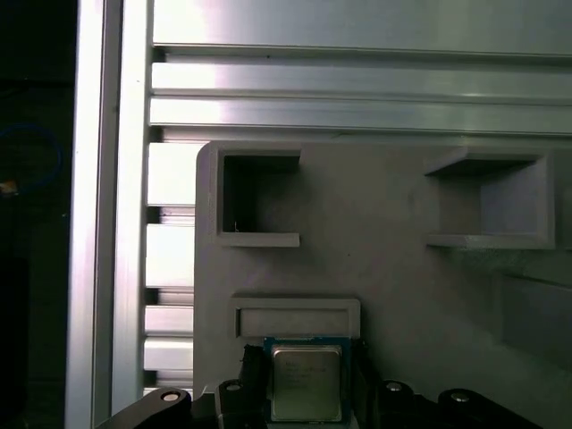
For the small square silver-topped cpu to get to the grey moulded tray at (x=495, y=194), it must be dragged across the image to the right.
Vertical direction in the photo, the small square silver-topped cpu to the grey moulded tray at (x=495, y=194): up.
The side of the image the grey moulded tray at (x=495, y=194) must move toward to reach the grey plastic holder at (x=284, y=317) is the left.
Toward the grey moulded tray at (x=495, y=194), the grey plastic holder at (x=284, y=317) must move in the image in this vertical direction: up.
